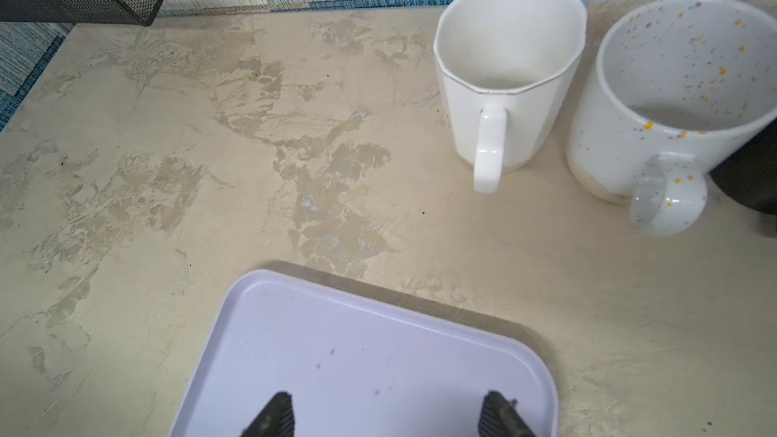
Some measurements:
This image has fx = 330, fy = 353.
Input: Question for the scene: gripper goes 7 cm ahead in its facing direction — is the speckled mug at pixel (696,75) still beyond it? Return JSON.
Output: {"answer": true}
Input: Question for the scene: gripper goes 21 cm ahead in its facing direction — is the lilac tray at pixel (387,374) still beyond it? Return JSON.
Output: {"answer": false}
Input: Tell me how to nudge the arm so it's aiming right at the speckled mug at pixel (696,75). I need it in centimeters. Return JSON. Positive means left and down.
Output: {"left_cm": -20.5, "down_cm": -7.6}
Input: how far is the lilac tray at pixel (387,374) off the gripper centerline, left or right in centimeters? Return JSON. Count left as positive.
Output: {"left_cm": -0.3}
